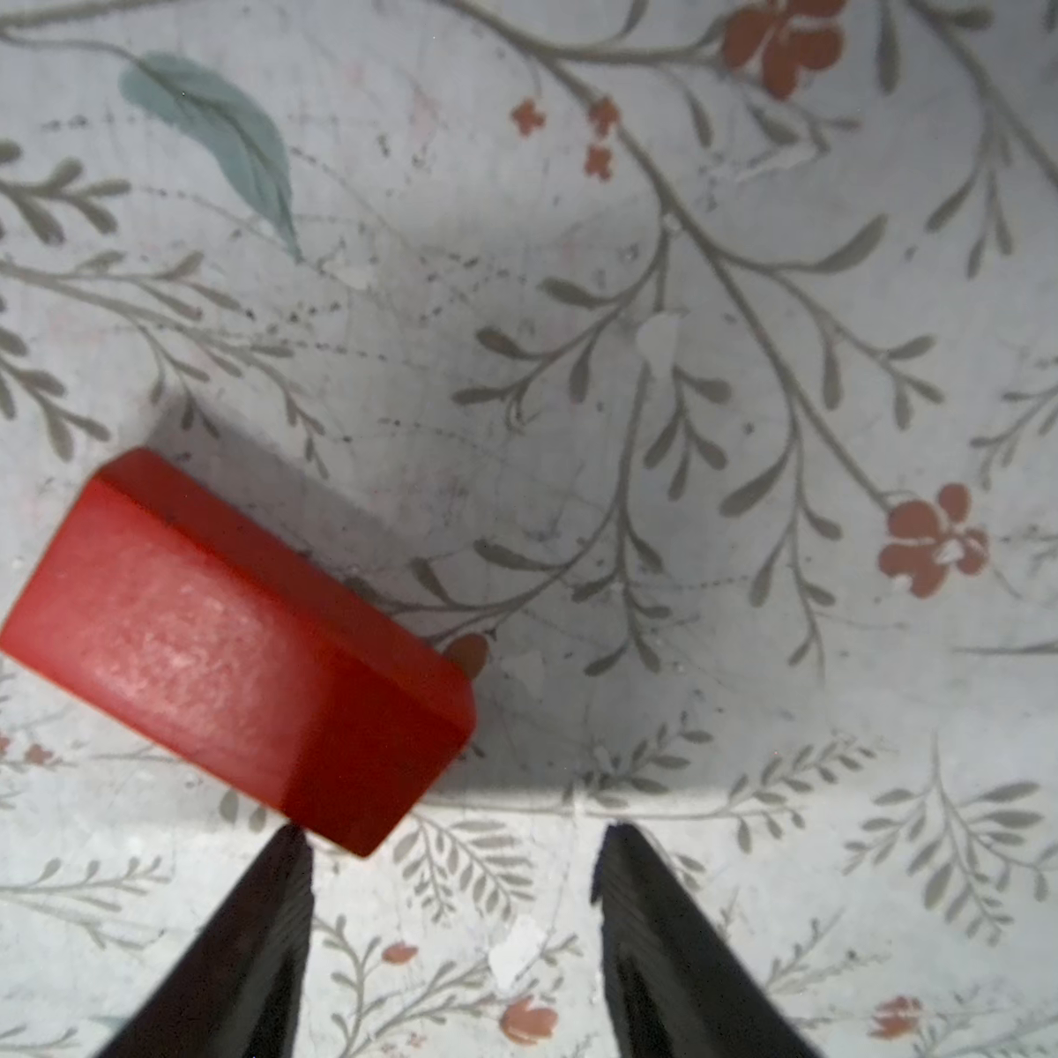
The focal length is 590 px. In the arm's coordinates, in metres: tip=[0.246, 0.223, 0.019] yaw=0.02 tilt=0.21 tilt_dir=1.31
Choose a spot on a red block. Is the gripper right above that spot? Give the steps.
Red block: at (231, 650)
Spot straight below the gripper: (463, 801)
Error right in the image ≈ -0.032 m
Error up in the image ≈ 0.038 m
Image right, in the arm's axes = (cos(yaw), sin(yaw)) = (cos(0.02), sin(0.02)) = (1.000, 0.020)
Image up, in the arm's axes = (-sin(yaw), cos(yaw)) = (-0.020, 1.000)
Move = error right × image right + error up × image up = -0.032 × (1.000, 0.020) + 0.038 × (-0.020, 1.000) = (-0.033, 0.037) m
Goal = tip + move = (0.246, 0.223) + (-0.033, 0.037) = (0.213, 0.260) m
Distance to move = √((-0.033)² + 0.037²) = 0.050 m
Lined up (within 0.02 m)? 0.050 ≥ 0.02, so no
